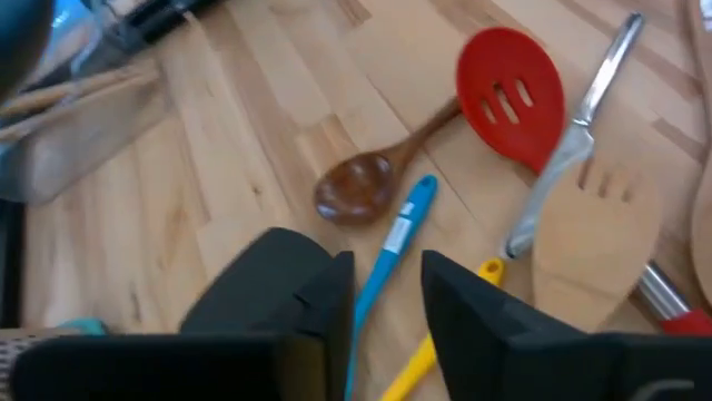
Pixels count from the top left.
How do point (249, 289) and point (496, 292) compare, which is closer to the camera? Point (496, 292)
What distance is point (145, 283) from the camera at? Around 13.5 inches
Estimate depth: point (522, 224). Around 9.2 inches
